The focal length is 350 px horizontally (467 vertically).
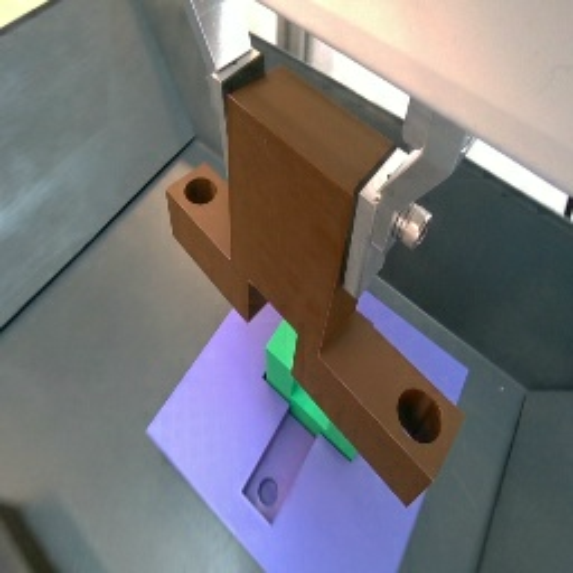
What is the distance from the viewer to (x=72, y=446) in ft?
1.221

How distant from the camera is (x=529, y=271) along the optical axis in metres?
0.353

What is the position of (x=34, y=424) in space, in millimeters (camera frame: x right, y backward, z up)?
(-271, -381, -114)

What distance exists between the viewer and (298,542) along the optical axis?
29.2 centimetres

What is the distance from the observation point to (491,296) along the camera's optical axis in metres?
0.389

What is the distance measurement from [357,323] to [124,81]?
488 millimetres

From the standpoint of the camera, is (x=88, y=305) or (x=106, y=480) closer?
(x=106, y=480)

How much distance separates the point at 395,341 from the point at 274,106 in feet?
0.947

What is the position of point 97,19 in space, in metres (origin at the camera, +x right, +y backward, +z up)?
(-0.257, -0.486, 0.282)

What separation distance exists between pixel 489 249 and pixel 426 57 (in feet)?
1.175

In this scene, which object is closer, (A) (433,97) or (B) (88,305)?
(A) (433,97)

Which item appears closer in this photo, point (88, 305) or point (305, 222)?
point (305, 222)

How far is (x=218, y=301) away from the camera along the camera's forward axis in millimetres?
448

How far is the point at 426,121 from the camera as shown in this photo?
9.2cm

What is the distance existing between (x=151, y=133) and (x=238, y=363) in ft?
1.072

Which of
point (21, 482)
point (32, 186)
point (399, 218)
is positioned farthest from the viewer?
point (32, 186)

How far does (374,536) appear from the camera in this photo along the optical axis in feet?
0.968

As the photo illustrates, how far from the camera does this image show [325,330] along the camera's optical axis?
5.83 inches

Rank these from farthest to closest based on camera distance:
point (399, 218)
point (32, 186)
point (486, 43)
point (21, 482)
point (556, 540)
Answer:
point (32, 186)
point (21, 482)
point (556, 540)
point (399, 218)
point (486, 43)

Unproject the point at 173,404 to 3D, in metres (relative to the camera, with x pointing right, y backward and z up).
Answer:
(-0.104, -0.338, -0.086)

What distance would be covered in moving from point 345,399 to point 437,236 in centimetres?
29.9

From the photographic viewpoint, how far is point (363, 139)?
0.120 m

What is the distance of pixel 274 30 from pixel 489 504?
501 millimetres
